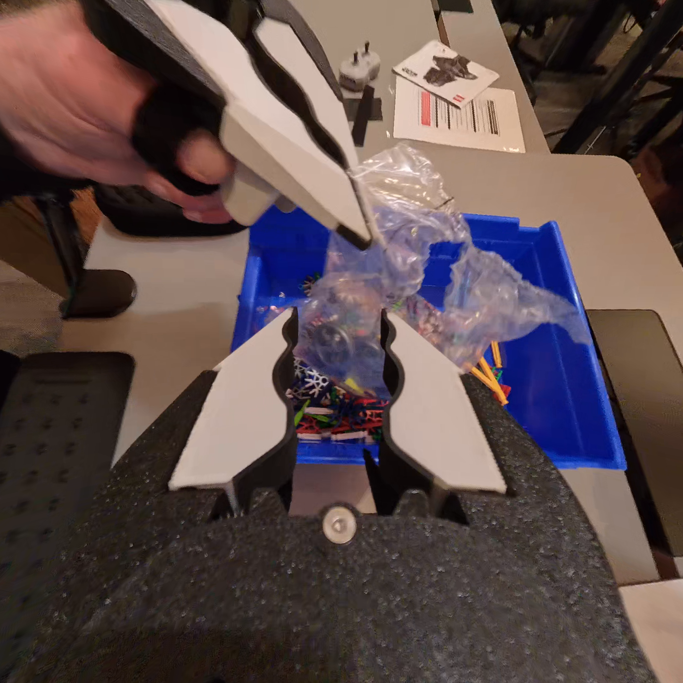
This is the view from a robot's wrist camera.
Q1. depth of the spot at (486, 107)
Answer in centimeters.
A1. about 64.8 cm

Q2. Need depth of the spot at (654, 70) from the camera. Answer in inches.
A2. about 52.9 in

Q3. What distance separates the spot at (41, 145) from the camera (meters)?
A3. about 0.148 m

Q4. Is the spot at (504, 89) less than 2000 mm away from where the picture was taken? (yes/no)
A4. yes

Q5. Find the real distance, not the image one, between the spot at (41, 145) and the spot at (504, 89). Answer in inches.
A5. about 35.7 in

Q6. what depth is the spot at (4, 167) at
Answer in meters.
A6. about 0.162 m

